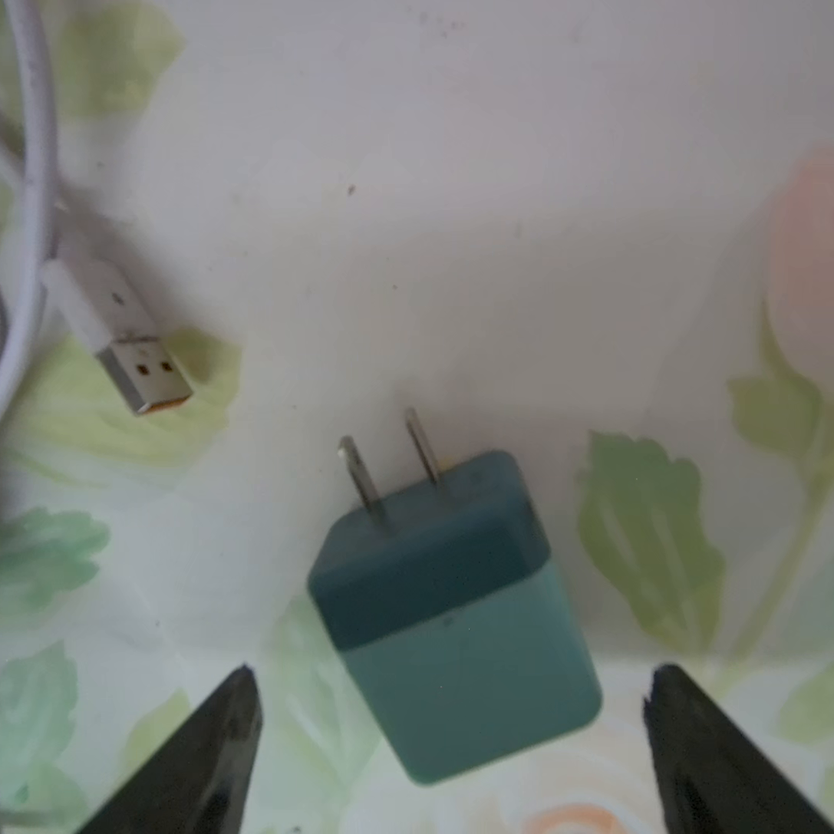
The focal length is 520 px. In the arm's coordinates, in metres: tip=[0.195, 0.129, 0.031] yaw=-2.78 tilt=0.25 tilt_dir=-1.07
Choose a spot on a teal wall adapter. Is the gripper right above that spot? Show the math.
Teal wall adapter: pixel (450, 616)
Where the gripper would land: (458, 688)
Offset right in the image ≈ -0.001 m
Offset up in the image ≈ 0.014 m
Image right, in the arm's axes = (cos(yaw), sin(yaw)) = (cos(-2.78), sin(-2.78)) = (-0.935, -0.354)
Image up, in the arm's axes = (-sin(yaw), cos(yaw)) = (0.354, -0.935)
Move = offset right × image right + offset up × image up = -0.001 × (-0.935, -0.354) + 0.014 × (0.354, -0.935) = (0.006, -0.013) m
Target = tip + move = (0.195, 0.129) + (0.006, -0.013) = (0.201, 0.116) m
Distance to move = √(0.006² + (-0.013)²) = 0.014 m
Lined up (within 0.02 m)? 0.014 < 0.02, so yes
